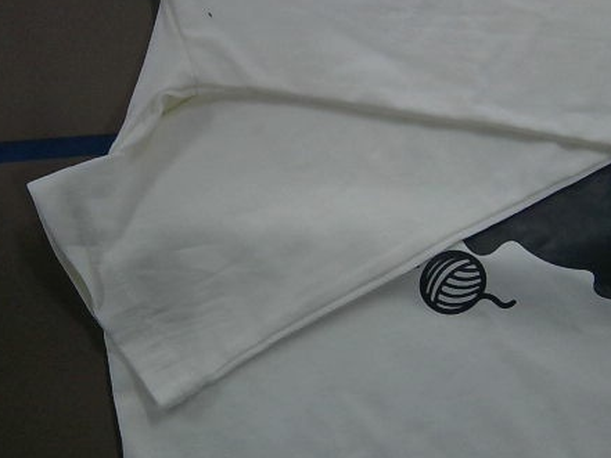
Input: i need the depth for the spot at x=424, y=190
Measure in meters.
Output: Approximately 0.313 m.
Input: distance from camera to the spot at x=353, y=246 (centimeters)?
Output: Approximately 30.3 cm.
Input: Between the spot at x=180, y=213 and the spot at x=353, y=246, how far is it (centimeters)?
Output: Roughly 8.2 cm in a straight line.
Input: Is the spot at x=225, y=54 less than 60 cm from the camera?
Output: yes
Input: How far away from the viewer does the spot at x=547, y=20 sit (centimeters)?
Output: It's 33.8 cm away.
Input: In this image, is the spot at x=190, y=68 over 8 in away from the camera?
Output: yes
